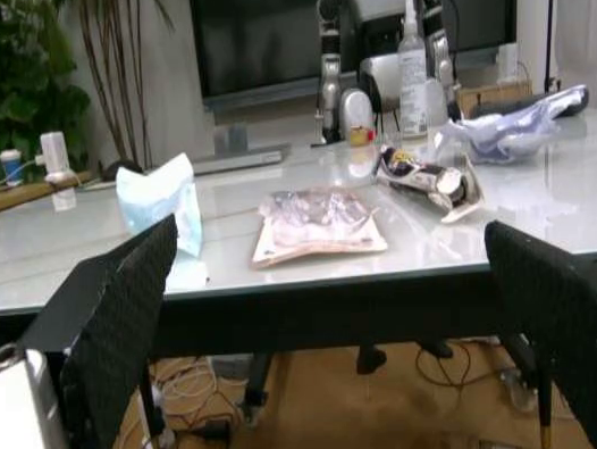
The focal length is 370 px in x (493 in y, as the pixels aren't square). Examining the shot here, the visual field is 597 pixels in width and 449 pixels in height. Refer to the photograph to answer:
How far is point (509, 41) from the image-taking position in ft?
7.20

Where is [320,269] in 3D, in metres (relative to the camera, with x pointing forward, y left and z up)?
(0.285, -0.017, -0.027)

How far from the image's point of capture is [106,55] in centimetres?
239.1

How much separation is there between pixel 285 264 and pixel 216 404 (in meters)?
1.41

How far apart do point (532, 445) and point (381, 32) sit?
107.3 centimetres

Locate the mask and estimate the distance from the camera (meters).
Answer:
(161,201), 0.354 meters

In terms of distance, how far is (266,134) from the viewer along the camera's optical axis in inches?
108.30

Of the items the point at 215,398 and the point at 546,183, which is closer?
the point at 546,183

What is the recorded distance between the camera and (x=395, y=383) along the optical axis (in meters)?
1.51

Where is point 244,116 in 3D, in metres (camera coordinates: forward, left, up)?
(2.751, 0.409, 0.604)

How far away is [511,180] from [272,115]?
7.906 feet

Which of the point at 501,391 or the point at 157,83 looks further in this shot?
the point at 157,83

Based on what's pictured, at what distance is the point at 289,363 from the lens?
1713 mm

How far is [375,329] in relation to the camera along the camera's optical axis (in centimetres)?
27.9

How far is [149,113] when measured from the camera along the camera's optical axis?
2.86 m

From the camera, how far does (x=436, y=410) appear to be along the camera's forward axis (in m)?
1.35

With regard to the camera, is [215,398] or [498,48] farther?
[498,48]

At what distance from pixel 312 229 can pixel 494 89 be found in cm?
221.8
